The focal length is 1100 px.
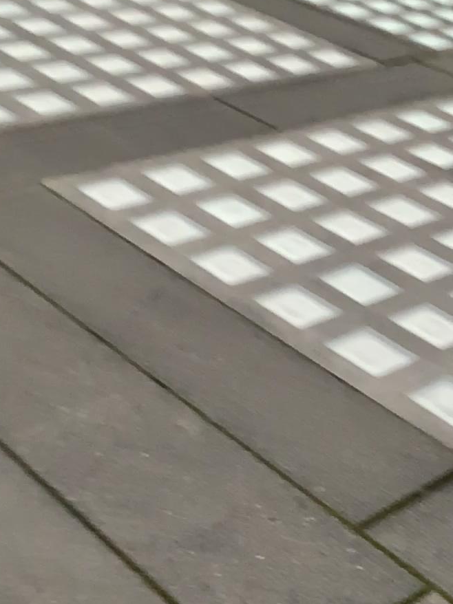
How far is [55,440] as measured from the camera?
7.78ft

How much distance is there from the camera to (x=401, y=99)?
4784 millimetres

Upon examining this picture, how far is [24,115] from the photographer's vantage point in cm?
401

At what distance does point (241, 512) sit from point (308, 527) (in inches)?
5.5

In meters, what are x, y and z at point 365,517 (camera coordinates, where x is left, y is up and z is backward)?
(-0.29, -0.45, -2.29)

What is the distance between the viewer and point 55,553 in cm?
206

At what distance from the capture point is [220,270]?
3180mm

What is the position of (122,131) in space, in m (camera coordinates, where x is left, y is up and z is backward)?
(0.38, 0.62, -4.00)

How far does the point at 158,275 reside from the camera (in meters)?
3.10

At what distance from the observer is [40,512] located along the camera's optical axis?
7.08 feet

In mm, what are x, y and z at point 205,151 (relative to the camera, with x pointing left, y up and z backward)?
(77, 538, -3939)

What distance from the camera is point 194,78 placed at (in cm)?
461

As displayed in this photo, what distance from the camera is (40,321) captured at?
2.80 metres
